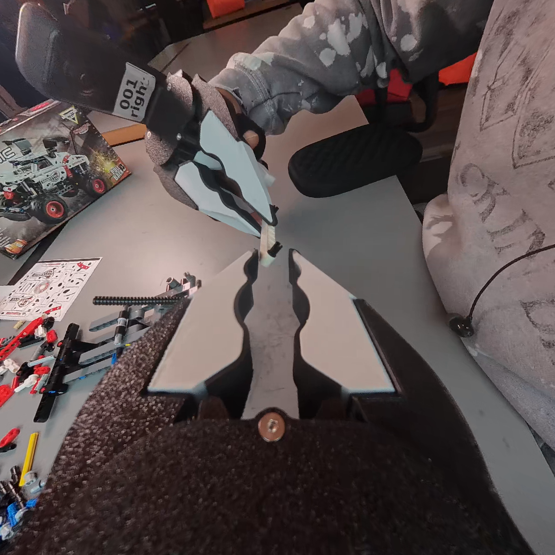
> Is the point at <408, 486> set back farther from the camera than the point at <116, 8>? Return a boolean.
false
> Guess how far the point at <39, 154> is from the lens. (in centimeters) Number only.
38.7
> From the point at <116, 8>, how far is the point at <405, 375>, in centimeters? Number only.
442.9
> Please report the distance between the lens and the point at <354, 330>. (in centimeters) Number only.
8.2
